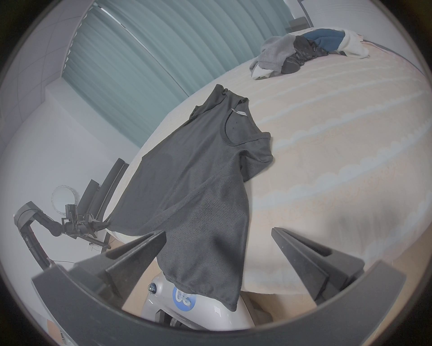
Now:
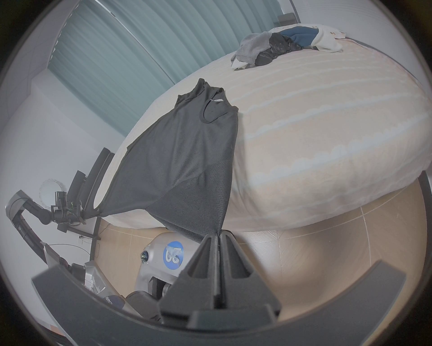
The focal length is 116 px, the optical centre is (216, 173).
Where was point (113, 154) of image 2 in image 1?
[127, 165]
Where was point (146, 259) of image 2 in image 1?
[153, 292]
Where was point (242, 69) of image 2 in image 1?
[265, 79]
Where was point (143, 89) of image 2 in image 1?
[157, 101]
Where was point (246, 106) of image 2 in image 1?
[287, 133]
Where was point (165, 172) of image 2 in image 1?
[174, 224]
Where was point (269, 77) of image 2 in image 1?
[307, 89]
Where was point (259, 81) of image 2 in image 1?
[294, 94]
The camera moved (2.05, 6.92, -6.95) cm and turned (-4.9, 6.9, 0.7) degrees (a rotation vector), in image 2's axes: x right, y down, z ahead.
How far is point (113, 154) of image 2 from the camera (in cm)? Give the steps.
In image 1: (127, 165)
Lens distortion: too large to triangulate
Estimated depth: about 177.6 cm
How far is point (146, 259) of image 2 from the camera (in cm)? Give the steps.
In image 1: (153, 292)
Lens distortion: too large to triangulate
Estimated depth: about 34.3 cm
